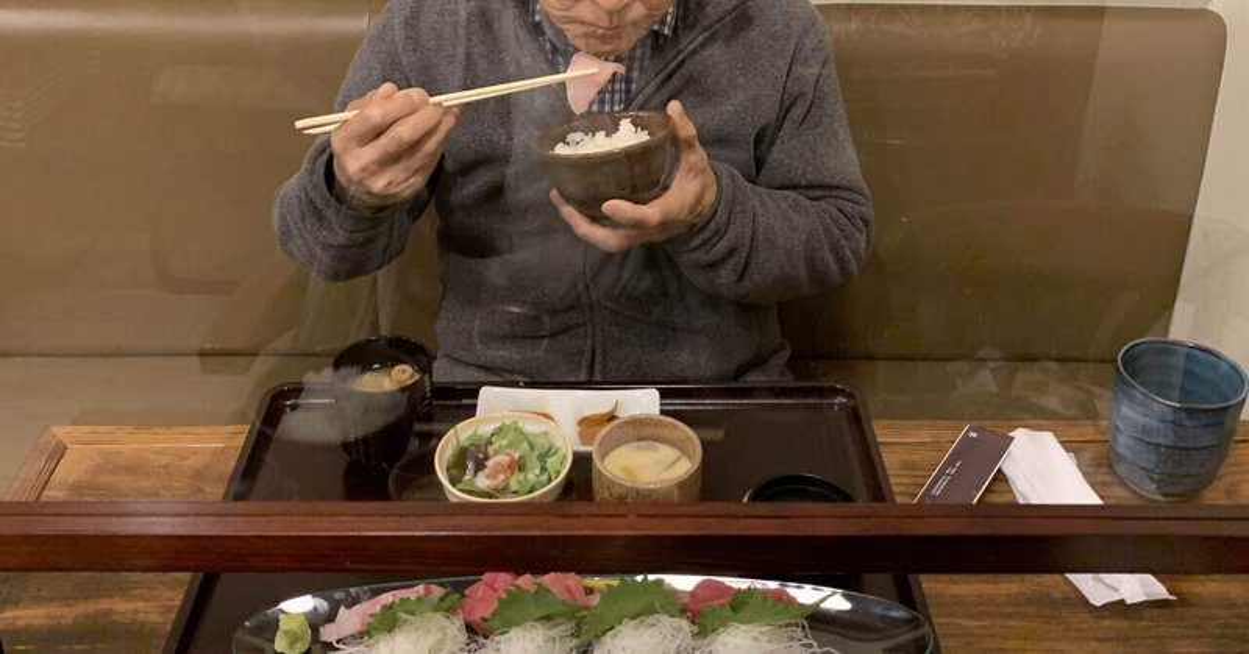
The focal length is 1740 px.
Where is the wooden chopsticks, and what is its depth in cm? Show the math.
Pixel: (448, 100)
Opposite edges: (295, 128), (595, 72)
Size in the image = √((595 - 295)² + (128 - 72)²) = 305 px
Physical size ≈ 21.7 cm
Distance from the camera = focal length × physical size / size in the image = 1740 × 21.7 / 305 = 123.8 cm
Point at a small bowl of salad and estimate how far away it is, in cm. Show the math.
Pixel: (505, 459)
Opposite edges: (434, 464), (572, 454)
Size in the image = √((572 - 434)² + (464 - 454)²) = 138 px
Physical size ≈ 9.3 cm
Distance from the camera = focal length × physical size / size in the image = 1740 × 9.3 / 138 = 117.3 cm
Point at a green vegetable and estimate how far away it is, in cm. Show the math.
Pixel: (753, 611)
Opposite edges: (698, 617), (831, 595)
Size in the image = √((831 - 698)² + (617 - 595)²) = 135 px
Physical size ≈ 8.0 cm
Distance from the camera = focal length × physical size / size in the image = 1740 × 8.0 / 135 = 103.1 cm
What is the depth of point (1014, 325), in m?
1.360
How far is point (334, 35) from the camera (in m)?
1.411
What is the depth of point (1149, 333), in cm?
127.3
